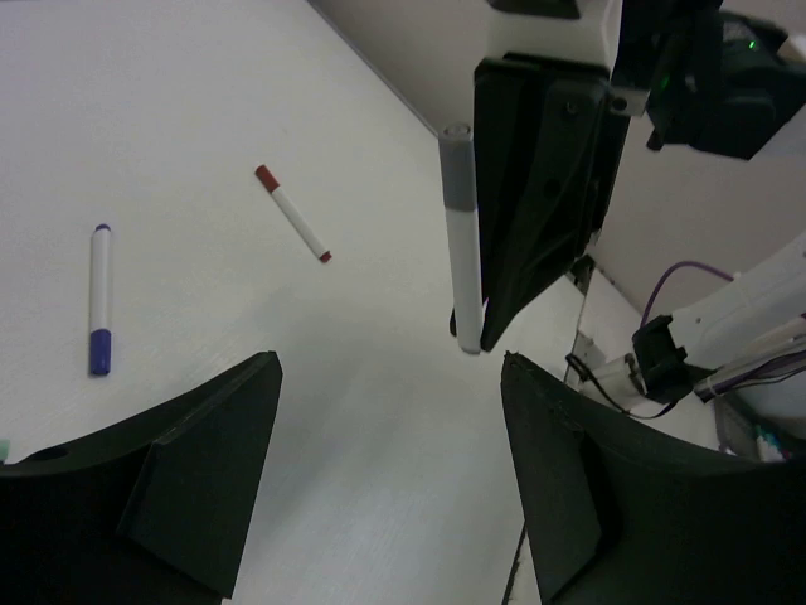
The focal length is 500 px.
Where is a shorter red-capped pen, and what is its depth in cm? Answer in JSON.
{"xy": [294, 212], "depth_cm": 51.6}
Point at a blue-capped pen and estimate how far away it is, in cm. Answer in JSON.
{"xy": [98, 299], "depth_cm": 35.9}
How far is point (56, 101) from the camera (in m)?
0.42
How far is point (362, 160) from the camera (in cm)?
64.5
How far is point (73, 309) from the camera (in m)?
0.35
